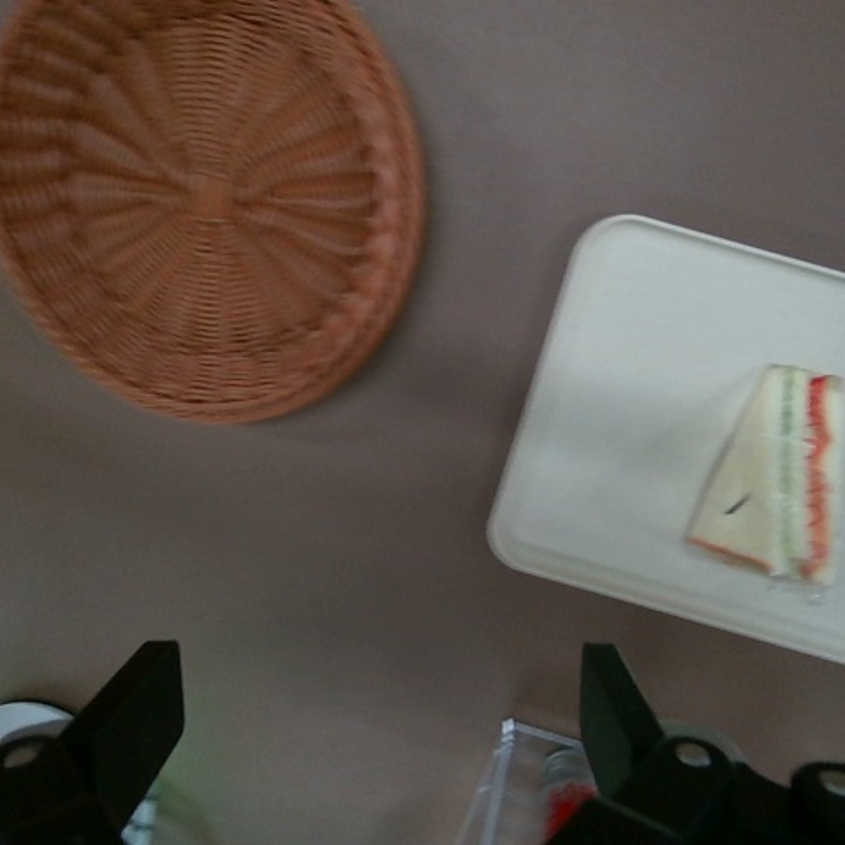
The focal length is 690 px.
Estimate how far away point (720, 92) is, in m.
0.418
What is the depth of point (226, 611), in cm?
57.9
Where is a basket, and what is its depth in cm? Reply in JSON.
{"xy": [205, 185], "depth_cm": 45.9}
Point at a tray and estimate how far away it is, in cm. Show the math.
Pixel: (673, 315)
Opposite edges: (730, 629), (832, 272)
Apparent size = sqrt((832 - 730)^2 + (629 - 272)^2) = 371 px
Physical size ≈ 26.9 cm
Depth = focal length * physical size / apparent size = 690 * 26.9 / 371 = 50.0 cm
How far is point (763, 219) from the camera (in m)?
0.436
